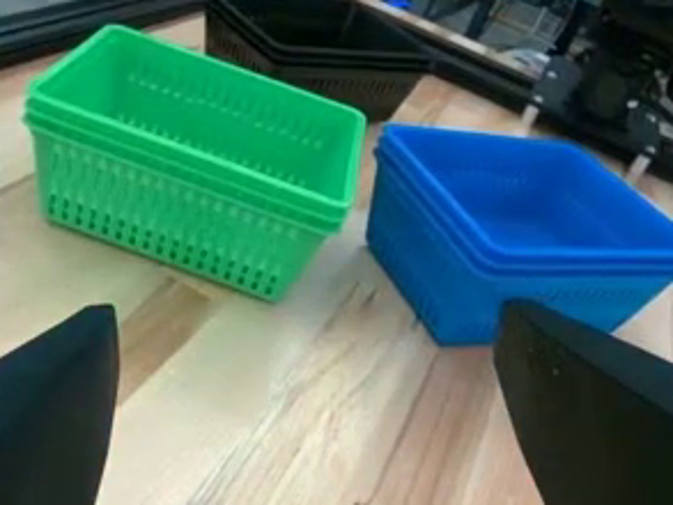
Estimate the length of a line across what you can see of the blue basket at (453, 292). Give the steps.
Actual size ≈ 13.5 cm
Opposite edges: (369, 237), (618, 325)
Size in the image = √((618 - 369)² + (325 - 237)²) = 264 px
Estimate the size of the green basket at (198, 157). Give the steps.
Actual size ≈ 14.8 cm
Opposite edges: (28, 102), (343, 216)
Size in the image = √((343 - 28)² + (216 - 102)²) = 335 px
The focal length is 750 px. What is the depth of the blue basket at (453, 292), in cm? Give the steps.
Depth = focal length × actual size / size in the image = 750 × 13.5 / 264 = 38.4 cm
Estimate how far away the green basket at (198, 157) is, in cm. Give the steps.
Depth = focal length × actual size / size in the image = 750 × 14.8 / 335 = 33.1 cm
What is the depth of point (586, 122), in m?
0.707
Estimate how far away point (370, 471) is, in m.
0.298
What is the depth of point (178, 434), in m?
0.286
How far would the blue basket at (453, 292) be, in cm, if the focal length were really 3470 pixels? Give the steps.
Depth = focal length × actual size / size in the image = 3470 × 13.5 / 264 = 177.4 cm
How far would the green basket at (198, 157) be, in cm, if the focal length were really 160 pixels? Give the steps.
Depth = focal length × actual size / size in the image = 160 × 14.8 / 335 = 7.1 cm
